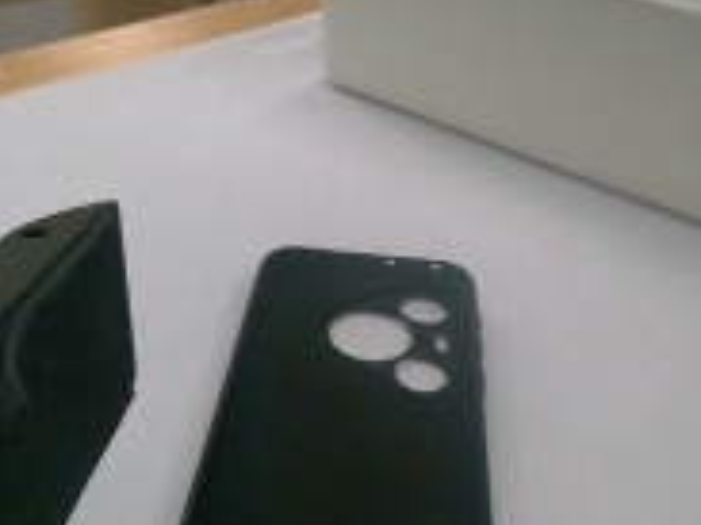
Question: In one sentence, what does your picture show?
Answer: It shows a dark phone case lying on a white surface, with a pale box-like object behind it and part of a dark gripper at the left.

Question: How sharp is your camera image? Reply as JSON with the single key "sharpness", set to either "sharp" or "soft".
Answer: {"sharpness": "soft"}

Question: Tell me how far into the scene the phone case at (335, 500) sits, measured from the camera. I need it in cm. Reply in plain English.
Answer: Somewhere near 22.7cm.

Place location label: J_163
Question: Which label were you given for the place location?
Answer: J_163

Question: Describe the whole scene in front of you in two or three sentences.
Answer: A dark phone case with camera cutouts lies on a white surface. A plain white or pale grey box-like object stands behind it, and a strip of wood-coloured surface shows at the top left. A dark gripper part comes in from the left edge.

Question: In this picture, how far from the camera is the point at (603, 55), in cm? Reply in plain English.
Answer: I'd estimate 36.4cm.

